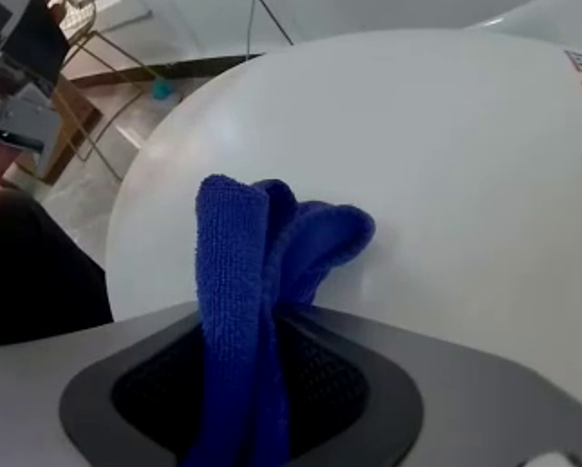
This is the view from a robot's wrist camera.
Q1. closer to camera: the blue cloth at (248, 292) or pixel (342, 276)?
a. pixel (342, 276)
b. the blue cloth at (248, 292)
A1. b

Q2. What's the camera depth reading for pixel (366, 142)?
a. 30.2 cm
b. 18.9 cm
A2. b

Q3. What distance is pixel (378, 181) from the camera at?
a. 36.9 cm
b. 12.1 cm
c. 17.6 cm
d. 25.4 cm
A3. c

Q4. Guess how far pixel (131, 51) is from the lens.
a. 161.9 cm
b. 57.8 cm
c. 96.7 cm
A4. c

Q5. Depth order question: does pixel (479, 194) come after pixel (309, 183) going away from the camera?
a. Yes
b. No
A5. b

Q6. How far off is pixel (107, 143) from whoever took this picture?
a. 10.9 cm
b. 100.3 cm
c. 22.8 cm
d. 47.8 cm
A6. b

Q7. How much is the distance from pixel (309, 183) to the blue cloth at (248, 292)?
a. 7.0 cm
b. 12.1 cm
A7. b

